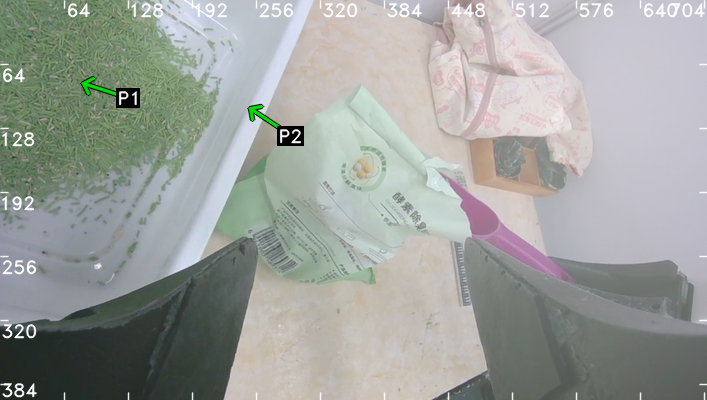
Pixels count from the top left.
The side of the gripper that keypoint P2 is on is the left.
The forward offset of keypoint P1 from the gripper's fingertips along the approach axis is 24.7 centimetres.
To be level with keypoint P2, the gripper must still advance 18.9 centimetres.
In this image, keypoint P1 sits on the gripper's left.
